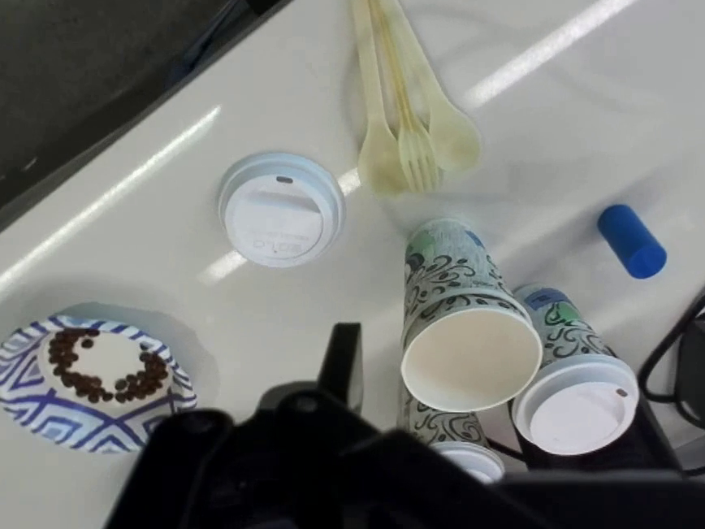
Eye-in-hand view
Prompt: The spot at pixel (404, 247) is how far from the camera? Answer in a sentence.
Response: That's 46.9 cm.

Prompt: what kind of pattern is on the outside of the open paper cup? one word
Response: swirls

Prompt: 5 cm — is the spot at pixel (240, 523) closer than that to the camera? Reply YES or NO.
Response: NO.

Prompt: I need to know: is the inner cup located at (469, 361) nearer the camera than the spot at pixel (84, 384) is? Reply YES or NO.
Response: YES.

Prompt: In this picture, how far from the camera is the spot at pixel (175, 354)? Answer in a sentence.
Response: The camera is 52.8 cm from the spot at pixel (175, 354).

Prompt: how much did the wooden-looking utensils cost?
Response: can't tell from the photo

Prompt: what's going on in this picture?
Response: a white table seen from above holds patterned paper cups, white lids, pale utensils, a blue cylinder and a patterned paper bowl with brown beans on it, with a dark gripper at the bottom edge.

